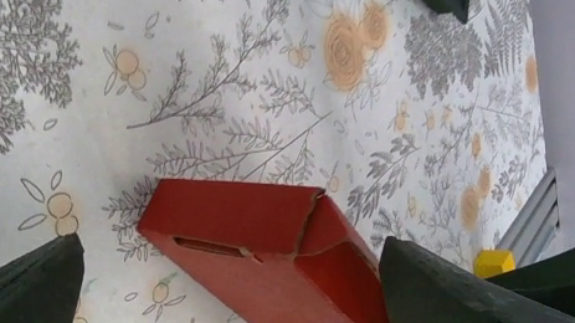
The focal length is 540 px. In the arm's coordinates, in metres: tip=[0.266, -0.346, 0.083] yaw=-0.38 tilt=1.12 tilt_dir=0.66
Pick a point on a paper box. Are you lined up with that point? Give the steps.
Paper box: at (265, 241)
Going straight down, the gripper lands at: (93, 236)
Offset right in the picture ≈ 0.022 m
Offset up in the picture ≈ 0.001 m
Picture right, in the arm's axes = (cos(yaw), sin(yaw)) = (cos(-0.38), sin(-0.38)) = (0.929, -0.371)
Picture up, in the arm's axes = (-sin(yaw), cos(yaw)) = (0.371, 0.929)
Move = offset right * picture right + offset up * picture up = 0.022 * (0.929, -0.371) + 0.001 * (0.371, 0.929) = (0.021, -0.007) m
Goal = tip + move = (0.266, -0.346) + (0.021, -0.007) = (0.287, -0.353) m
Length of the move = sqrt(0.021^2 + (-0.007)^2) = 0.022 m
Lined up (within 0.02 m)? 0.022 >= 0.02, so no
